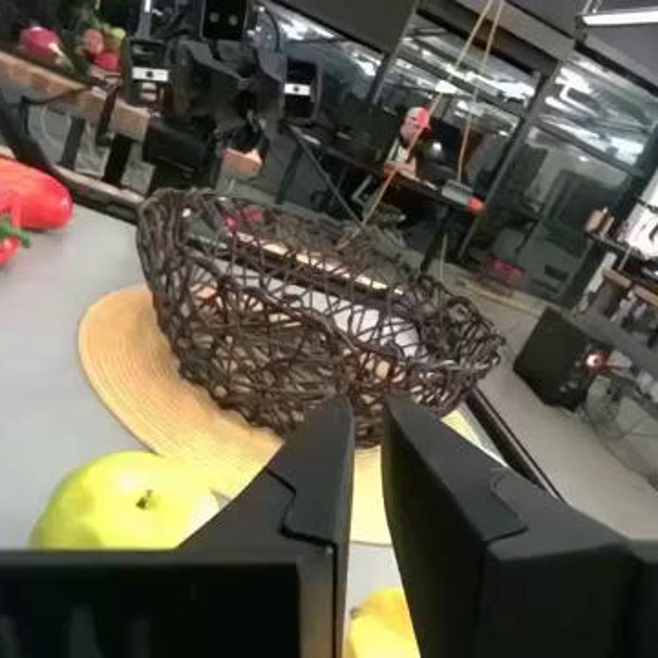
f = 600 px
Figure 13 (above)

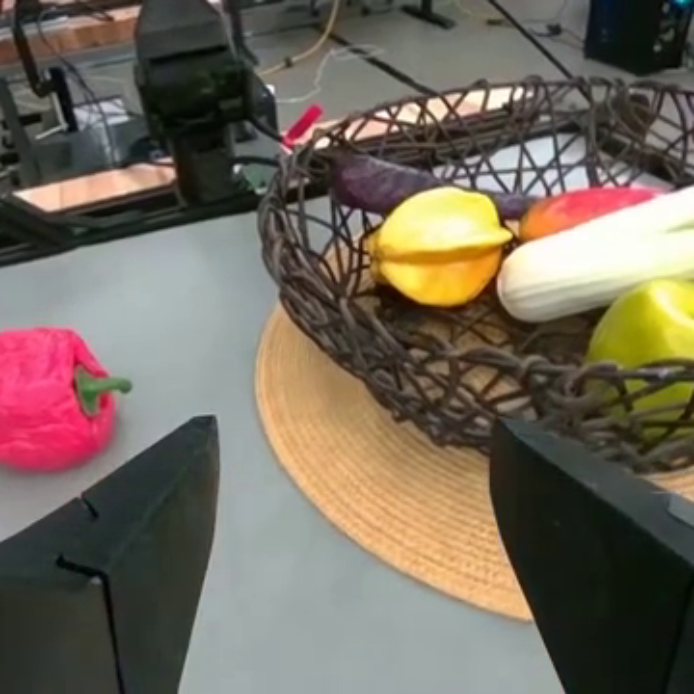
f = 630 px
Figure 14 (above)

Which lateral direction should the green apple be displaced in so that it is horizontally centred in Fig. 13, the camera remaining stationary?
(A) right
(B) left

(A)

